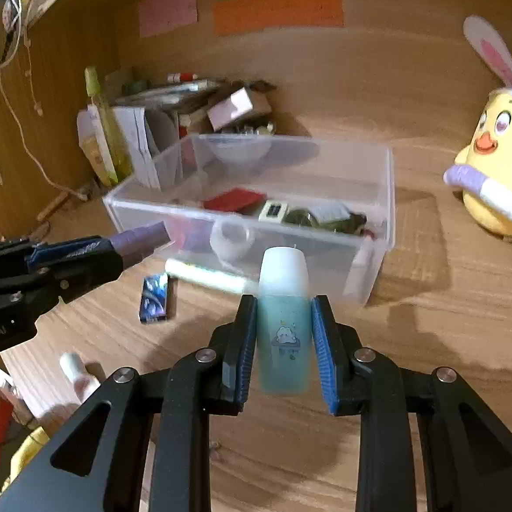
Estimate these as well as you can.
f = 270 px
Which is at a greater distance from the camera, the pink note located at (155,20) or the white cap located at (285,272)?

the pink note

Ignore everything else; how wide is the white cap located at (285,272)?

2.3 centimeters

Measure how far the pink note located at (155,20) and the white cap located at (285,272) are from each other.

53.1 centimeters

